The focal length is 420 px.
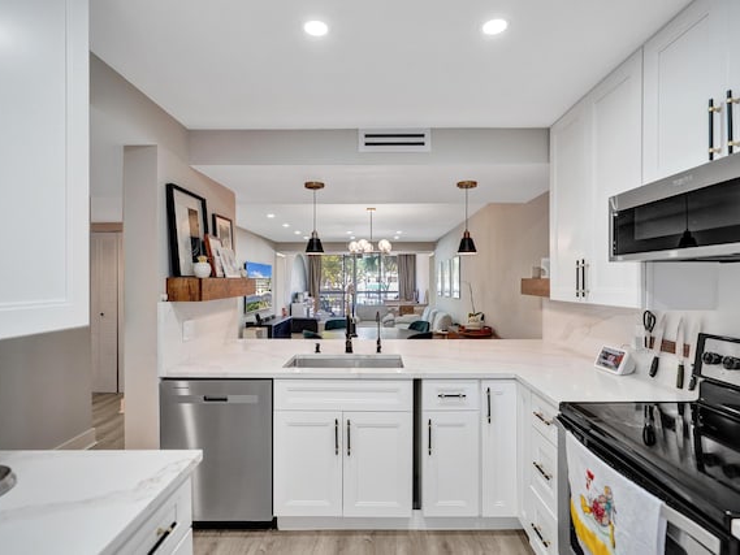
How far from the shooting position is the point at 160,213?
7.82 feet

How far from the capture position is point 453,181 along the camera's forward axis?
3.05 metres

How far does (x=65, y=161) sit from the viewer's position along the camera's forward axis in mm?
1141

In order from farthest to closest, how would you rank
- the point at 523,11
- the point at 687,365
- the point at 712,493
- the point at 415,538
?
the point at 415,538 > the point at 687,365 > the point at 523,11 > the point at 712,493

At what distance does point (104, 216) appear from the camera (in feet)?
16.6

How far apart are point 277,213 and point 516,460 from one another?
4638mm

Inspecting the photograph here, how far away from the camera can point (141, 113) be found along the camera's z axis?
2197 mm

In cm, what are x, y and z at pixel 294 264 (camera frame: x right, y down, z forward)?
(-216, -37, 1220)

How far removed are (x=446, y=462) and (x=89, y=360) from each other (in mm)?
3355

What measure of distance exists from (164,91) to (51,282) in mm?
1463

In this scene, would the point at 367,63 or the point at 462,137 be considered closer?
the point at 367,63

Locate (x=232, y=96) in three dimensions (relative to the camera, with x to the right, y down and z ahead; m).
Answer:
(-0.72, -0.95, 2.24)

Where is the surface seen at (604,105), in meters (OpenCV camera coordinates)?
(1.12, -0.82, 2.02)

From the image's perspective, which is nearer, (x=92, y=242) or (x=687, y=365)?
(x=687, y=365)

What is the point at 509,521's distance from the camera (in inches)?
95.2

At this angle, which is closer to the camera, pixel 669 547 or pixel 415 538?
pixel 669 547

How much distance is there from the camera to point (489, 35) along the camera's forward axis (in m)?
1.68

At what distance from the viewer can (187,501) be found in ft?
4.34

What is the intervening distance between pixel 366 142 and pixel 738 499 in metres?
2.34

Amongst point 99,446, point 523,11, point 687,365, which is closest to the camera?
point 523,11

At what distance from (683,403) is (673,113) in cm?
113

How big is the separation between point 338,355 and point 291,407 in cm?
61

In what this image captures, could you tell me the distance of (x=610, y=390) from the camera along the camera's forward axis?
192 cm
